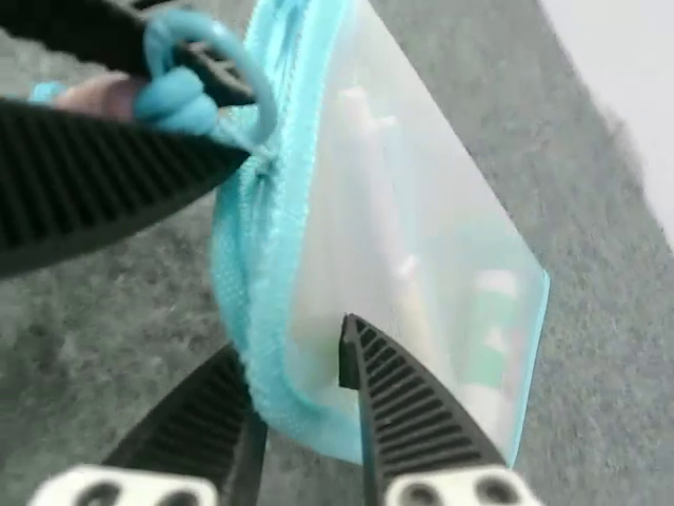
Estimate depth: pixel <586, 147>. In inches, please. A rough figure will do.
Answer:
about 14 in
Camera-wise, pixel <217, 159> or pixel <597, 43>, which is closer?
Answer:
pixel <217, 159>
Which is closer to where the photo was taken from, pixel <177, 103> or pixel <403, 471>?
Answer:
pixel <403, 471>
